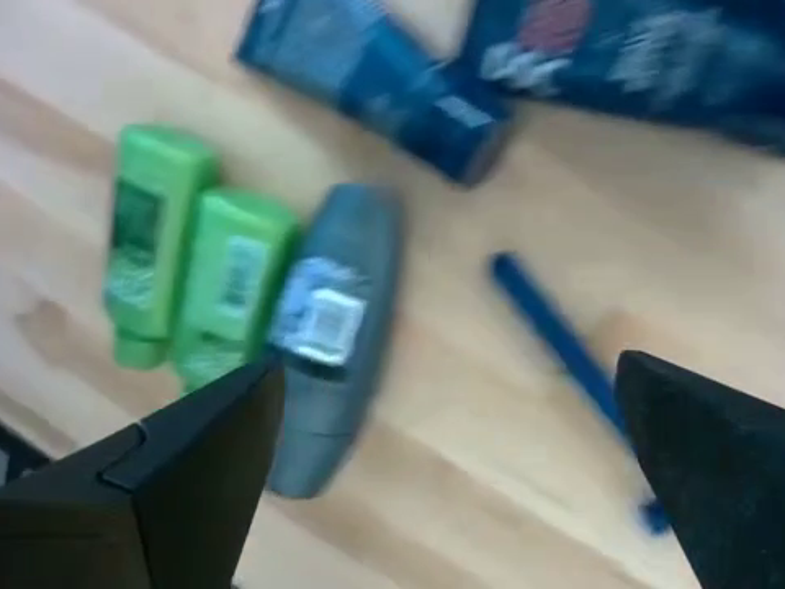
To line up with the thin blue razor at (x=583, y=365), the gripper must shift right.
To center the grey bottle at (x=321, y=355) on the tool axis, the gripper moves 4.2 cm to the left and 2.8 cm down.
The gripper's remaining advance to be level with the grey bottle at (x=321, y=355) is 6.8 cm.
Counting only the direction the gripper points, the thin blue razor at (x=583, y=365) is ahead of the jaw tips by 6.3 cm.
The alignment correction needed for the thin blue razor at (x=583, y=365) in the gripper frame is 4.6 cm to the right and 2.9 cm down.
